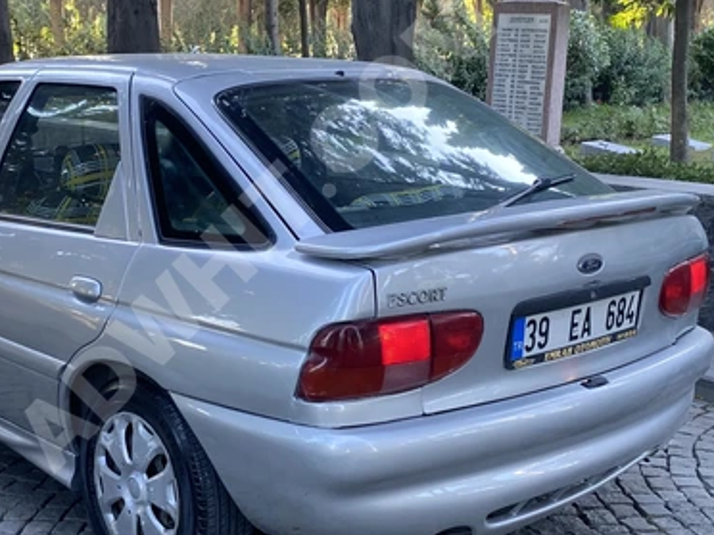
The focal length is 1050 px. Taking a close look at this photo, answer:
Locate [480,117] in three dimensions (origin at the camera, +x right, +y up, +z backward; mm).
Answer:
(453, 552, -3899)

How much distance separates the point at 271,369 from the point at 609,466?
44.4 inches

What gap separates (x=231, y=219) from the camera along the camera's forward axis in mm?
3000

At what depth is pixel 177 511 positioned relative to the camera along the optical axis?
10.1 feet

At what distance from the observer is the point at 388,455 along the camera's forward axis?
8.78ft

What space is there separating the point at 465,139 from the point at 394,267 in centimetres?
109

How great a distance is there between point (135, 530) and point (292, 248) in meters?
1.09

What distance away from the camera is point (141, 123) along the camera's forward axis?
3.35 m

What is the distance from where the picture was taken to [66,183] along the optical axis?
356 cm

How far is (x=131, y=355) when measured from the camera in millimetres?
3076

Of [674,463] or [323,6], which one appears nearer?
[674,463]

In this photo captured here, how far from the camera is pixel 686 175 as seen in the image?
846cm

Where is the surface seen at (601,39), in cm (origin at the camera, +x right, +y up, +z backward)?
(457, 429, -2002)

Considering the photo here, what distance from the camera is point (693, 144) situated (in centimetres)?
1520

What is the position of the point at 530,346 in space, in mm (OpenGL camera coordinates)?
(483, -219, -3002)

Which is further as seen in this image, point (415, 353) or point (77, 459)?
point (77, 459)

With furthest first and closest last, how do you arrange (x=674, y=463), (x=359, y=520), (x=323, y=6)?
1. (x=323, y=6)
2. (x=674, y=463)
3. (x=359, y=520)

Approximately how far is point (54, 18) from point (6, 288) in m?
20.8

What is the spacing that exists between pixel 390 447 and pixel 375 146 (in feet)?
3.65

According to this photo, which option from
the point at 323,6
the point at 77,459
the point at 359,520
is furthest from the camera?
the point at 323,6

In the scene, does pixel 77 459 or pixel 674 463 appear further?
pixel 674 463

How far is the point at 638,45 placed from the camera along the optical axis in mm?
21060

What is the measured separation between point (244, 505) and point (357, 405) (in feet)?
1.53
